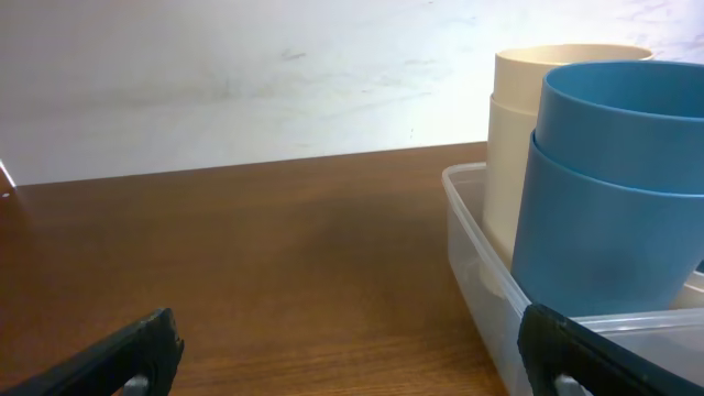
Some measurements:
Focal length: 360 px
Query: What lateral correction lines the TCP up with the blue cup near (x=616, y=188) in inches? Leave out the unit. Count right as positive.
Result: 4.3
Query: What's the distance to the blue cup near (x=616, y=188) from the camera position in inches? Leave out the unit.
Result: 5.7
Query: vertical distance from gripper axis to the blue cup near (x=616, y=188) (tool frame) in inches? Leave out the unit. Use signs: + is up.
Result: 0.5
